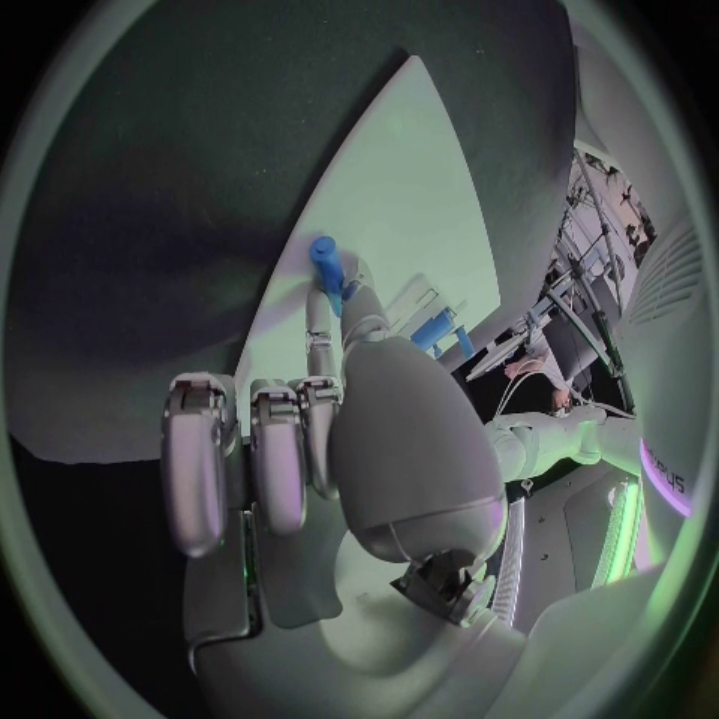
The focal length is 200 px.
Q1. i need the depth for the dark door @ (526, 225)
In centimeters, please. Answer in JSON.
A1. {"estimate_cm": null}

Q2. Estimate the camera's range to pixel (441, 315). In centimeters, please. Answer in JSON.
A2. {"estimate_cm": 18}

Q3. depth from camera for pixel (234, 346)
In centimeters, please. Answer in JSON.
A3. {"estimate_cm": 14}

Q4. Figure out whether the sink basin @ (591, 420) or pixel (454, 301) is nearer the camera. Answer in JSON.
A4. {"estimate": null}

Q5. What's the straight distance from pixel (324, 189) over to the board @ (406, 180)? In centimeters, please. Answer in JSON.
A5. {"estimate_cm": 4}

